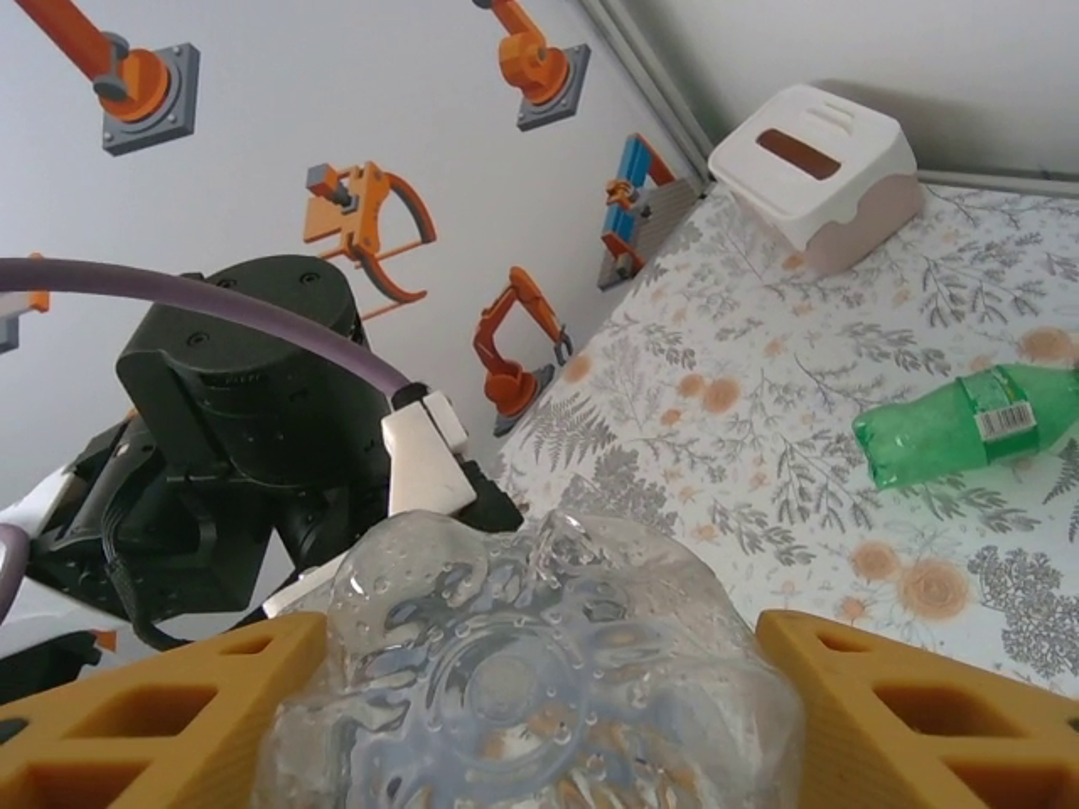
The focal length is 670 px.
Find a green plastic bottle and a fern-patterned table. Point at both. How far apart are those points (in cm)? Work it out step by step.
Green plastic bottle: at (970, 422), depth ≈ 42.4 cm
Fern-patterned table: at (759, 390), depth ≈ 62.2 cm
Difference in the image plane ≈ 7.6 cm
Depth difference = 62.2 - 42.4 = 19.8 cm
Total distance = √(difference in the image plane² + depth difference²) = √(7.6² + 19.8²) = 21.2 cm
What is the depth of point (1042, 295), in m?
0.496
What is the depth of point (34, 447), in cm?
67.1
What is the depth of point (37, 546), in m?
0.243
